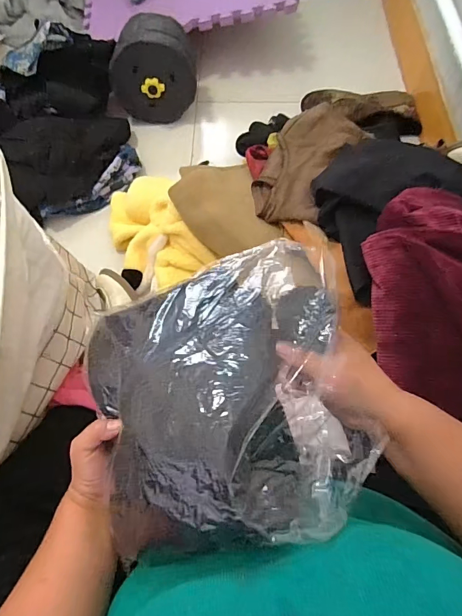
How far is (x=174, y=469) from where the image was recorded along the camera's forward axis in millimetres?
324

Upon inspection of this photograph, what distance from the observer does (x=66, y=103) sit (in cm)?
98.7

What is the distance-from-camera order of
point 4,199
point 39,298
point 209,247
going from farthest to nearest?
point 209,247 → point 39,298 → point 4,199

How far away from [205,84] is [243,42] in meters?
0.23

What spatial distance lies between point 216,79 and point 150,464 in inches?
46.14

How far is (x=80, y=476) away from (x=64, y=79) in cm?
94.3

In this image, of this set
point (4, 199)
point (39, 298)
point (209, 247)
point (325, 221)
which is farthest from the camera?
point (209, 247)

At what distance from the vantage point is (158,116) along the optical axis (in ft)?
3.54

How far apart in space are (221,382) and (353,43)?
131.3 centimetres

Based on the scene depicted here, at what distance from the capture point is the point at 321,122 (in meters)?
0.79

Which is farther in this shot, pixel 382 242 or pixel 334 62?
pixel 334 62

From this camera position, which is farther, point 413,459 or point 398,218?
point 398,218

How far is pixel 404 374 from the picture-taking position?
0.58m

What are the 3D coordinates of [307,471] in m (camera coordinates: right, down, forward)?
(0.068, 0.145, 0.355)

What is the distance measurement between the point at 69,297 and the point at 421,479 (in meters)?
0.53

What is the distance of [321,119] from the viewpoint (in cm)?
79.3

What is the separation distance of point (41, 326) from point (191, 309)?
26.5 centimetres

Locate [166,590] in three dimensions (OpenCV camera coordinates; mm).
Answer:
(-49, 215, 307)

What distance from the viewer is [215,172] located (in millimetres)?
797

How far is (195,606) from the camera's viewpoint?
282 mm

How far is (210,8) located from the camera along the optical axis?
43.11 inches

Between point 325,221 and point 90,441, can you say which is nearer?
point 90,441

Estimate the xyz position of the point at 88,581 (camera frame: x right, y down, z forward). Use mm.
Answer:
(-128, 244, 360)
